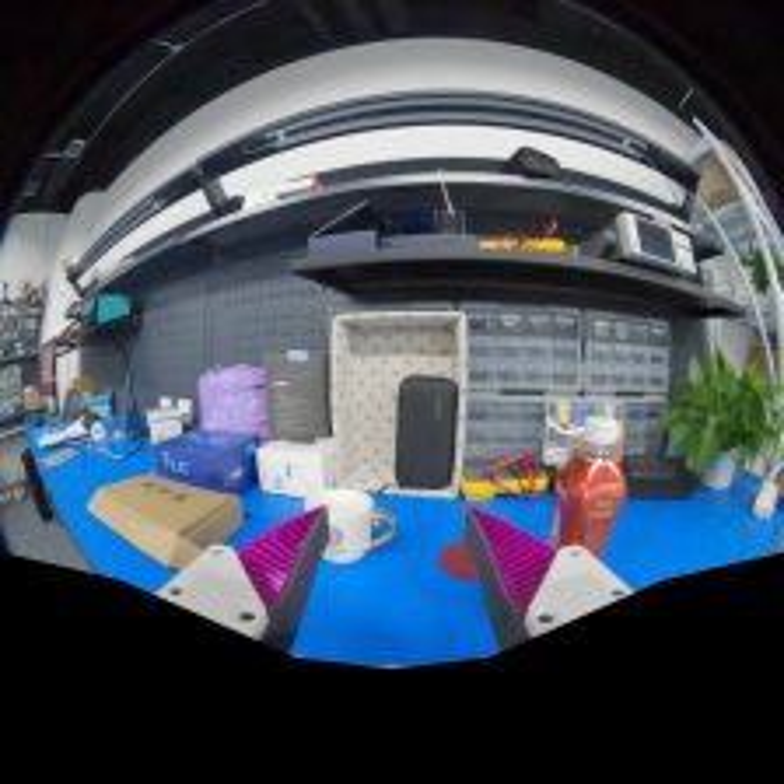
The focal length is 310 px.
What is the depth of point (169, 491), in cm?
37.1
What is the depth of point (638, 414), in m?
0.558
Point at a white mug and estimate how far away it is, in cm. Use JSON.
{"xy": [348, 526], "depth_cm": 33.9}
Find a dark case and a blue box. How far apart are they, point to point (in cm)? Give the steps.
Dark case: at (425, 428), depth: about 55.7 cm
Blue box: at (201, 456), depth: about 46.7 cm
Offset in the image plane: about 41.2 cm
Depth offset = 55.7 - 46.7 = 9.0 cm
Total distance = sqrt(offset in the image plane^2 + depth offset^2) = sqrt(41.2^2 + 9.0^2) = 42.2 cm
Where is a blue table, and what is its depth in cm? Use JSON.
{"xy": [404, 603], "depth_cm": 28.2}
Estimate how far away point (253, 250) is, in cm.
87.5
